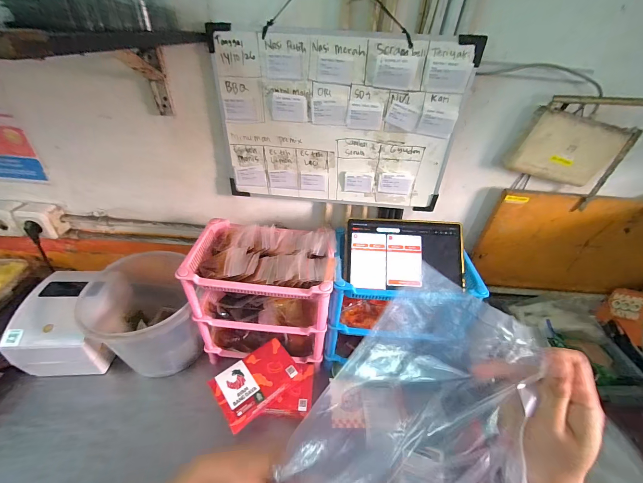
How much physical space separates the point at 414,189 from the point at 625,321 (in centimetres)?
69.7

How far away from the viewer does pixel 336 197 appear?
2.169 feet

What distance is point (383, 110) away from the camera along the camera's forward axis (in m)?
0.547

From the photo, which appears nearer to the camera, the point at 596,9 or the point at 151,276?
the point at 596,9

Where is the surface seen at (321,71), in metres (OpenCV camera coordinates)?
(0.000, -0.319, 0.516)

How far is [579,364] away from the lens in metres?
0.223

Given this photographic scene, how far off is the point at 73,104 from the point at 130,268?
406 mm

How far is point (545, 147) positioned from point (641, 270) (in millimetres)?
597

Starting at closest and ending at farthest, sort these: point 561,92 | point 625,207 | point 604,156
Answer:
1. point 561,92
2. point 604,156
3. point 625,207

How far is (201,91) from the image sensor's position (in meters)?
0.566

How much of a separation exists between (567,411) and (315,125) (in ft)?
1.829

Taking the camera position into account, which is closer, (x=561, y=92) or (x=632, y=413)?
(x=561, y=92)

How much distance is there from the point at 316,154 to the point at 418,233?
0.940 ft

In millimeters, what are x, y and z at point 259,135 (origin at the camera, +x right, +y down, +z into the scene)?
(-135, -230, 598)

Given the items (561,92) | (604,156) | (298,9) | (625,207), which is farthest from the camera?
(625,207)

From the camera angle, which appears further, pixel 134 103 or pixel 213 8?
pixel 134 103

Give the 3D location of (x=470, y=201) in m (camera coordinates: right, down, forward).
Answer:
(0.381, -0.101, 0.703)

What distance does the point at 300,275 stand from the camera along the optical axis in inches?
21.40

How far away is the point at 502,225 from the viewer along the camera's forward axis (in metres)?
0.702

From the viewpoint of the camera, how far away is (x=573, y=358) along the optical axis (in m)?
0.224

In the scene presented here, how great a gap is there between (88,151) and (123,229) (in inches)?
8.62

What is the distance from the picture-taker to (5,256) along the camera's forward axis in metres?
0.849

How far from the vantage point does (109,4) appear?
303 mm
